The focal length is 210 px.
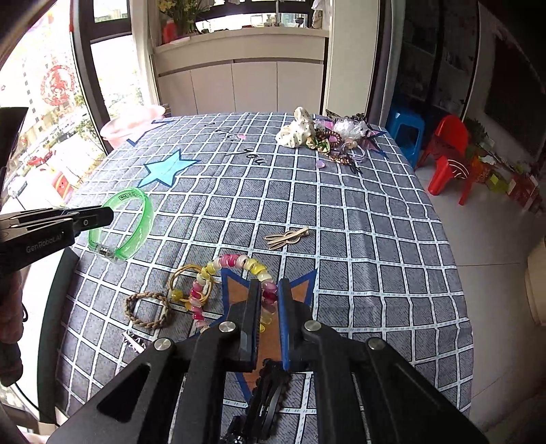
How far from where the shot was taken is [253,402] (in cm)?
14.1

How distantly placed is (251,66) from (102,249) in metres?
1.347

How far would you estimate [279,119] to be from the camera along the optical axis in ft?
1.581

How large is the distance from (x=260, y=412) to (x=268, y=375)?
3.9cm

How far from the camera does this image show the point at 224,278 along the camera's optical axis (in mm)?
222

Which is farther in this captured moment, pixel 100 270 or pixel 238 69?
pixel 238 69

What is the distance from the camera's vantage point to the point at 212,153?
383 millimetres

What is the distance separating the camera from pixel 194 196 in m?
0.302

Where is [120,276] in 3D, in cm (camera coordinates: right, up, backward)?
(-19.1, -5.6, -22.1)

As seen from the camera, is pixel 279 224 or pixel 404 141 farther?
pixel 404 141

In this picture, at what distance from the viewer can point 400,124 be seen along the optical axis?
1.046 m

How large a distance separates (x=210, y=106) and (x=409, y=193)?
4.572 ft

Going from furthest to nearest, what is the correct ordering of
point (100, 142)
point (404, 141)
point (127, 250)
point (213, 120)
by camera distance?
point (404, 141) → point (100, 142) → point (213, 120) → point (127, 250)

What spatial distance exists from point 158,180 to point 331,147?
338 mm

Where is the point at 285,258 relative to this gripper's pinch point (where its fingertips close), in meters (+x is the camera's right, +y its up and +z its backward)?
(0.020, 0.008, -0.108)

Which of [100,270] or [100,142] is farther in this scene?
[100,142]

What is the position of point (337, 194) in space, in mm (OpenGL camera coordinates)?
(106, 59, -302)

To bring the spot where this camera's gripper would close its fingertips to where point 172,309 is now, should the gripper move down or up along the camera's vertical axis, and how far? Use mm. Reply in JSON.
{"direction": "down", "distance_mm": 45}

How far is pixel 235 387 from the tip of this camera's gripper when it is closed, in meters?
0.110

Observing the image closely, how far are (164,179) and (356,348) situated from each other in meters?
0.376

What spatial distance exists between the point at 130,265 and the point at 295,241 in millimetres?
214

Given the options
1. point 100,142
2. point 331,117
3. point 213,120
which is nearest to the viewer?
point 331,117

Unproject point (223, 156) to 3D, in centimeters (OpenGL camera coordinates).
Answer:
(-8.3, 14.5, -37.2)

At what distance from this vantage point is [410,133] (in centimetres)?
109.4

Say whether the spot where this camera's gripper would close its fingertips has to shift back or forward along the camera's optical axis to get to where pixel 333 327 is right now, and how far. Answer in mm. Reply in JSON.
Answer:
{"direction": "forward", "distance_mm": 58}

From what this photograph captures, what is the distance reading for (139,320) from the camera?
18.3 centimetres

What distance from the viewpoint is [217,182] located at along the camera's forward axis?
12.60 inches
